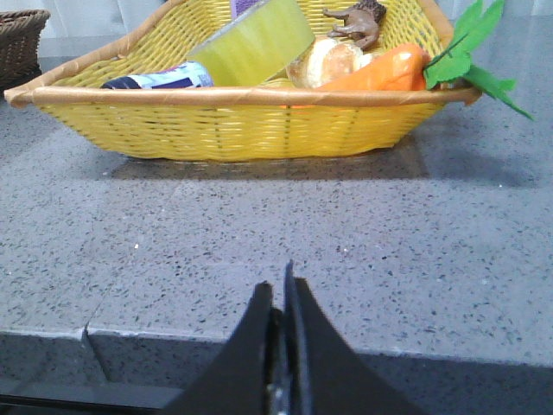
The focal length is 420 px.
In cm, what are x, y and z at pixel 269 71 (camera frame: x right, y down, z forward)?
(-0.4, -10.6, 36.0)

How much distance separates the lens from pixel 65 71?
0.326m

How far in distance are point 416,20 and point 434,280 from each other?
29.2 cm

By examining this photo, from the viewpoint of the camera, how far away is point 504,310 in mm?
185

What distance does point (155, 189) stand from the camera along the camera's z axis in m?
0.294

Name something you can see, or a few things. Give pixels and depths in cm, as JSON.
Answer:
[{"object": "toy carrot", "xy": [381, 73], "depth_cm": 26.3}, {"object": "blue-white packet", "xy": [159, 80], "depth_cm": 32.3}, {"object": "yellow basket", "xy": [259, 129], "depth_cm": 27.5}, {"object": "bun", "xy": [333, 60], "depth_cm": 37.0}]

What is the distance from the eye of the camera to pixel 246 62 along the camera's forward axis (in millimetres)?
356

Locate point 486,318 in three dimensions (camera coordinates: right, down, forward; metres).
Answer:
(0.090, 0.051, 0.182)

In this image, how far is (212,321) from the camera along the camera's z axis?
192 millimetres

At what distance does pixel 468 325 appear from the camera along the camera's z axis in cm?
18.0

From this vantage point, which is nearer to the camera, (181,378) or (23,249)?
(181,378)

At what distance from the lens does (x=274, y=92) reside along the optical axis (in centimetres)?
24.9

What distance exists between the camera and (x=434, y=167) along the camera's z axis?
29.2cm

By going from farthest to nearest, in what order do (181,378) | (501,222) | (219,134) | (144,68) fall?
(144,68)
(219,134)
(501,222)
(181,378)

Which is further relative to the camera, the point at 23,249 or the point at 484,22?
the point at 23,249

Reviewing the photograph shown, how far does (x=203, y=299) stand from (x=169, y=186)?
11.6cm

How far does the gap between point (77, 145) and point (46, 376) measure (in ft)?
0.706

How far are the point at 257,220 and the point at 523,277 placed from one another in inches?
5.47
